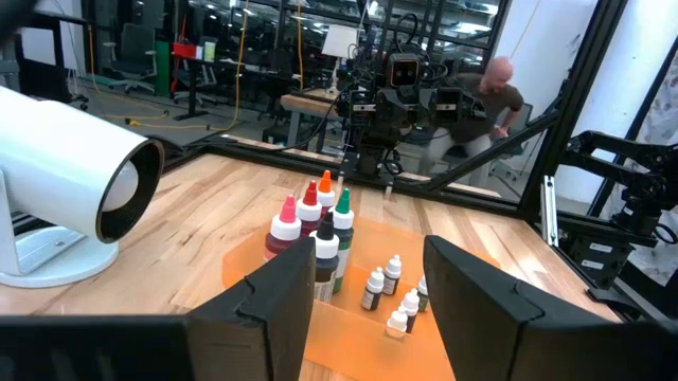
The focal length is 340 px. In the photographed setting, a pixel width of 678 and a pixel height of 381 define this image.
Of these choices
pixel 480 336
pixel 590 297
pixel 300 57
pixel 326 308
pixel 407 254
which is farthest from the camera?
pixel 300 57

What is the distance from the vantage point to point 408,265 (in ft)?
1.50

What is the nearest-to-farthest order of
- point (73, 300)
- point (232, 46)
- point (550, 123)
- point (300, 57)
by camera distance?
point (73, 300), point (550, 123), point (300, 57), point (232, 46)

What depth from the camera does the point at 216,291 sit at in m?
0.37

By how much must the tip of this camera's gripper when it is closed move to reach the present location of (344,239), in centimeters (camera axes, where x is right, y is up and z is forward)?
(-0.7, -2.9, 24.6)

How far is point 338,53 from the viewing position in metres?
2.55

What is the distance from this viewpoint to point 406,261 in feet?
1.50

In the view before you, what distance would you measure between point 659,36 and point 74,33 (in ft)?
17.26

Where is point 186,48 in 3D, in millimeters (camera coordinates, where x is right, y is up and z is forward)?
(-1762, 1661, 3880)

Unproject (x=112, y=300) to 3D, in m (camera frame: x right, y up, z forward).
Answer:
(-0.222, -0.103, 0.330)

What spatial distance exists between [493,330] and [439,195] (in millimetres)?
762

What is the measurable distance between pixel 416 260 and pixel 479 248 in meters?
0.21

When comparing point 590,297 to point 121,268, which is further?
point 590,297

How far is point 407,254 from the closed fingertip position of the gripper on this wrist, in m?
0.36

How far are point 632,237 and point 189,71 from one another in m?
4.33

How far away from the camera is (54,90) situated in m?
3.00

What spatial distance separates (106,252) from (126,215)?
0.186ft

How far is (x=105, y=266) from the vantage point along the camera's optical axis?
1.203 ft

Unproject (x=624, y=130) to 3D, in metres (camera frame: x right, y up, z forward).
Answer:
(2.253, 0.503, 2.700)

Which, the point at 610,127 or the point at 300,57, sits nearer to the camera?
the point at 610,127

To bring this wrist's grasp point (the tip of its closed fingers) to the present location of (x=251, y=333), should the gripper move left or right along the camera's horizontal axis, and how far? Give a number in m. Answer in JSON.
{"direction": "left", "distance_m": 0.024}

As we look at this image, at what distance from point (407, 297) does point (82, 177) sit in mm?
321

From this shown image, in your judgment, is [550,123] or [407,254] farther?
[550,123]

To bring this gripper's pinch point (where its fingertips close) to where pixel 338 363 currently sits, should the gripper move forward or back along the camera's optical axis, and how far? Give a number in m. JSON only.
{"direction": "forward", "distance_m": 0.192}

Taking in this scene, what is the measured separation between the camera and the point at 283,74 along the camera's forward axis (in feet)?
12.53

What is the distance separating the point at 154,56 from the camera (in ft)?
12.99

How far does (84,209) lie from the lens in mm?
293
